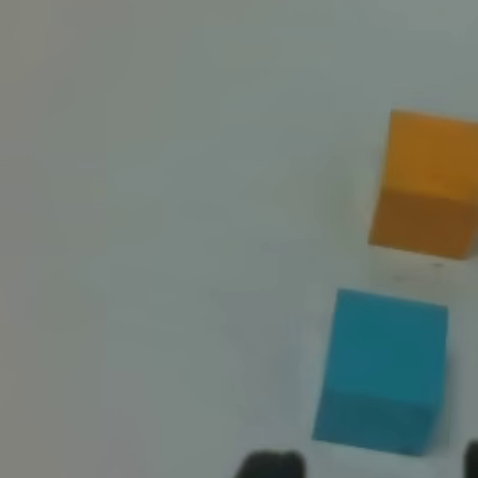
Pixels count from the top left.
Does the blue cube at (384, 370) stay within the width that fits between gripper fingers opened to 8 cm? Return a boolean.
true
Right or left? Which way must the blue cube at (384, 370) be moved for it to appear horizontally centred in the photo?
left
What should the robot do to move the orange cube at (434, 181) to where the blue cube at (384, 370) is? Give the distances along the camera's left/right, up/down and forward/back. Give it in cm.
2 left, 7 down and 5 back
